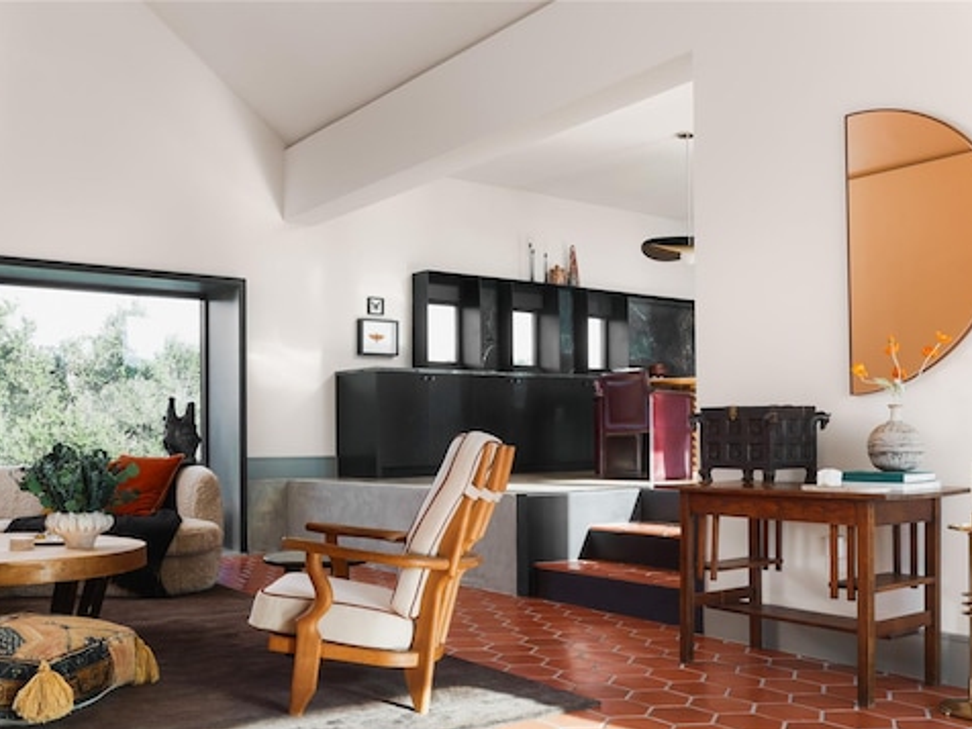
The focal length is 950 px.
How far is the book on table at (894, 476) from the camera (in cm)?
374.6
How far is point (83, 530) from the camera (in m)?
4.43
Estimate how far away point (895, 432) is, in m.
3.78
